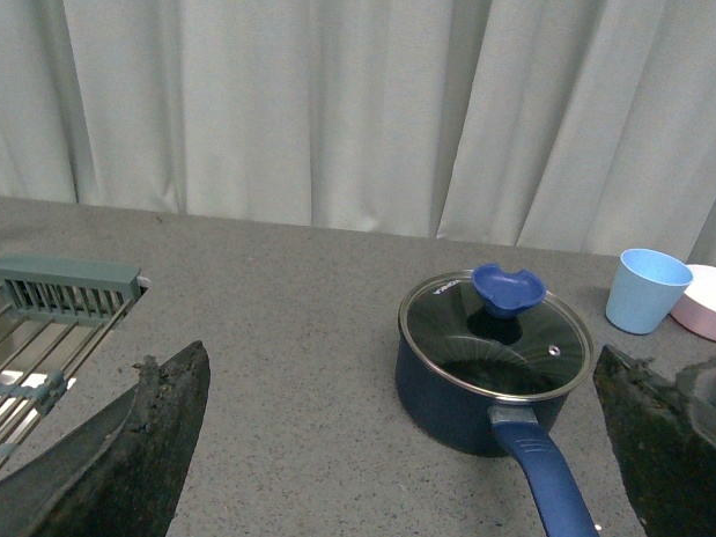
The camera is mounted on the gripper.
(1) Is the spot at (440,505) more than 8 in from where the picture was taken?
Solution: yes
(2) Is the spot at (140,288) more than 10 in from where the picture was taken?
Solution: yes
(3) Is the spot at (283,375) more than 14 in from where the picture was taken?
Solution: yes
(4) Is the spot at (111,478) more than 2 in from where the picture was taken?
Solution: yes
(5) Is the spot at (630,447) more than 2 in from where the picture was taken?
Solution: yes
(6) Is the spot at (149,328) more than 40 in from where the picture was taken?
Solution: no
